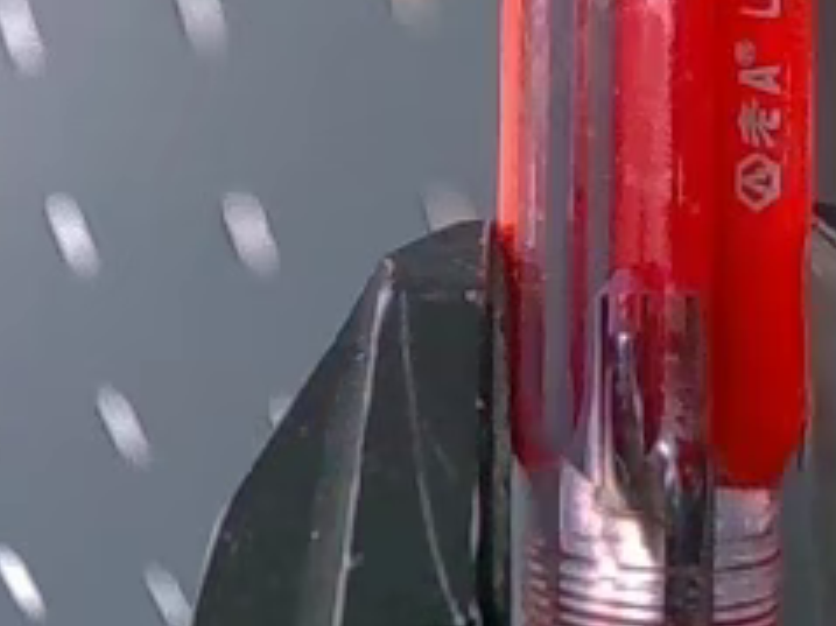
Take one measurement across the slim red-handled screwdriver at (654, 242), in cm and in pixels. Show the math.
Actual size: about 2.1 cm
Edge pixels: (501, 241), (802, 244)
Apparent size = sqrt((802 - 501)^2 + (244 - 241)^2) = 301 px
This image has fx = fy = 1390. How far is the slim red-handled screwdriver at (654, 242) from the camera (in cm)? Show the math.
Depth = focal length * actual size / apparent size = 1390 * 2.1 / 301 = 9.7 cm
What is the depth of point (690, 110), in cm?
9.3
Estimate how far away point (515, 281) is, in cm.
9.9
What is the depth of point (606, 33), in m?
0.095
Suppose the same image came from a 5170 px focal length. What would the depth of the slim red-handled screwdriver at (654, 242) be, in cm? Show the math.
Depth = focal length * actual size / apparent size = 5170 * 2.1 / 301 = 36.1 cm
